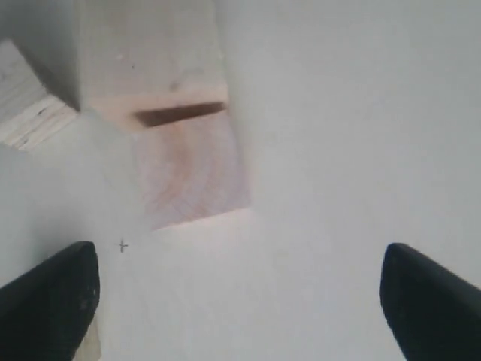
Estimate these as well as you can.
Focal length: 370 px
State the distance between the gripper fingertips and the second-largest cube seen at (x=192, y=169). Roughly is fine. approximately 108 millimetres
